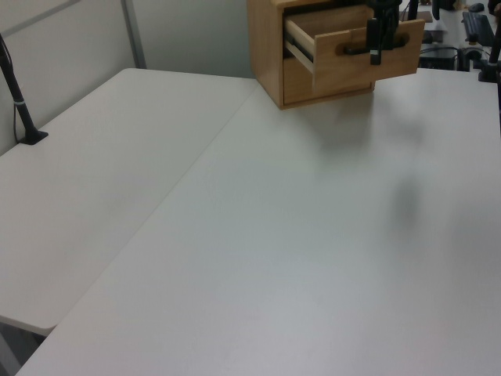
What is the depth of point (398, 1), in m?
0.985
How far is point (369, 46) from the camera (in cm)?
100.9
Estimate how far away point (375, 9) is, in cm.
99.6
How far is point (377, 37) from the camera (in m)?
0.992
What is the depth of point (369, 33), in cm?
99.6
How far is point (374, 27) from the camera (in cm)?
98.6
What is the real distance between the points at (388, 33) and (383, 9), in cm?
11.3
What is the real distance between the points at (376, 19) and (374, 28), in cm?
2.3
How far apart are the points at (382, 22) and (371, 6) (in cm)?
4.0
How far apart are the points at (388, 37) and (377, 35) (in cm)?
12.4
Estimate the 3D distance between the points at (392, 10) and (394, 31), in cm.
5.5
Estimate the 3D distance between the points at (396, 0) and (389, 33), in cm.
11.6
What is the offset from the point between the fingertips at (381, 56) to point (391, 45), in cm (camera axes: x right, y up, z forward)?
2.9, 3.1, 1.9
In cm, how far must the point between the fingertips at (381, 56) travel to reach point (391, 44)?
4.7
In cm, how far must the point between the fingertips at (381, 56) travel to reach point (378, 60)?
5.1
